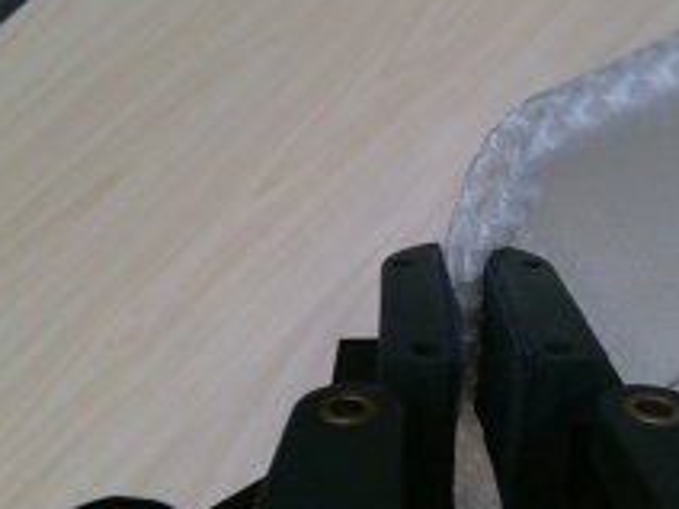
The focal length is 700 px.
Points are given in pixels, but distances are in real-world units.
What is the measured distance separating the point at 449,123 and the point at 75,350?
17.5cm

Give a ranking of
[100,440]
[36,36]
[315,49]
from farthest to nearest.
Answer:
[36,36]
[315,49]
[100,440]

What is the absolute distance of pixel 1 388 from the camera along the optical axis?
0.290 metres

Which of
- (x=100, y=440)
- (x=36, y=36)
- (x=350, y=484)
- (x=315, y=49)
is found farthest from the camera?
(x=36, y=36)

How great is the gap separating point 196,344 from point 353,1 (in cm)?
16.1

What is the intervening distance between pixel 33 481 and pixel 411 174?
18.7cm

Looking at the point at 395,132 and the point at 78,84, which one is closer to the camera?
the point at 395,132

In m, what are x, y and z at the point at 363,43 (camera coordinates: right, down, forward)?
(0.011, -0.089, 0.302)

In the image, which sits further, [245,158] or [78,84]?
[78,84]

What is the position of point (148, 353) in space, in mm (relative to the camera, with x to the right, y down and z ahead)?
(-73, 39, 278)

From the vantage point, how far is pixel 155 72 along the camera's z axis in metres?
0.325

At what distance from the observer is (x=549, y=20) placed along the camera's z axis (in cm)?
28.2

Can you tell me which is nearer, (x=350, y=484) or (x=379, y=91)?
(x=350, y=484)

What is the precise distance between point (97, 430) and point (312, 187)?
12.5 cm

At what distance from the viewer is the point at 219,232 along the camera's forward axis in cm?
28.8

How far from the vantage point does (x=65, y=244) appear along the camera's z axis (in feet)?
1.004

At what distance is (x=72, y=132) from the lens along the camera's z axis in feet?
1.068

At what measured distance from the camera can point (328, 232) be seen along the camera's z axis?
27.5cm

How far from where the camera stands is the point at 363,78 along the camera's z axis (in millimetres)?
296

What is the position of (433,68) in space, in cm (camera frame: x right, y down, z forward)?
(3.9, -7.6, 28.8)

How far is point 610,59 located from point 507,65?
0.131ft

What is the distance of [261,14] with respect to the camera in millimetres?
321

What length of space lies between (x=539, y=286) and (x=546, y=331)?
0.51 inches
